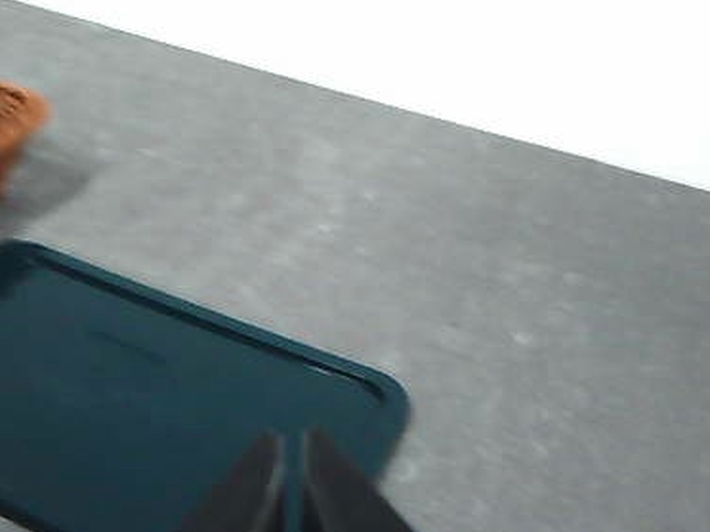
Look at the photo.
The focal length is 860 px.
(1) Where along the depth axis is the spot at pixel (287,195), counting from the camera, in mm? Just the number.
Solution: 614
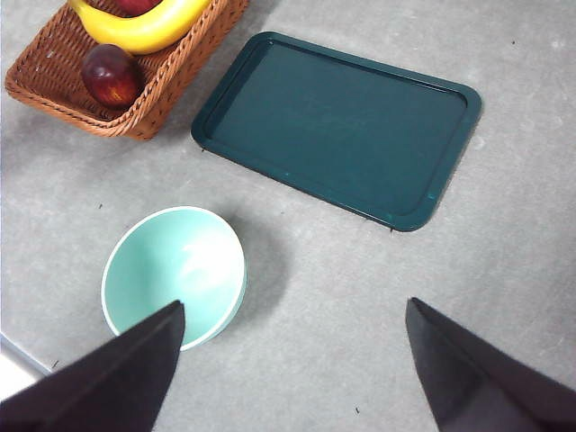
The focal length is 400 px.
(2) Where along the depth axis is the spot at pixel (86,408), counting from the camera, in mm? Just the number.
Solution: 75
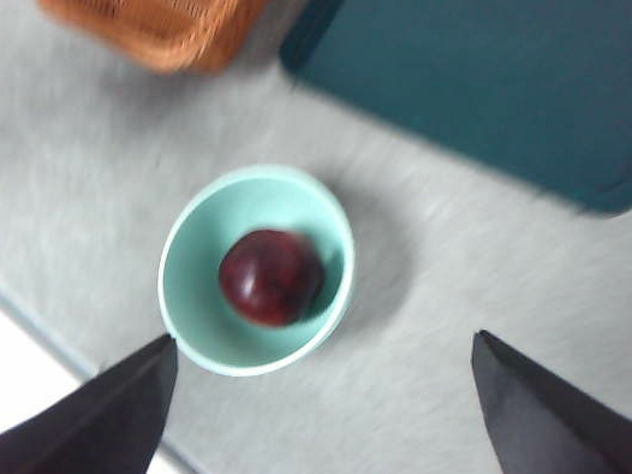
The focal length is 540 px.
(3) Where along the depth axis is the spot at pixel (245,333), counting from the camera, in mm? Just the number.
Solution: 342
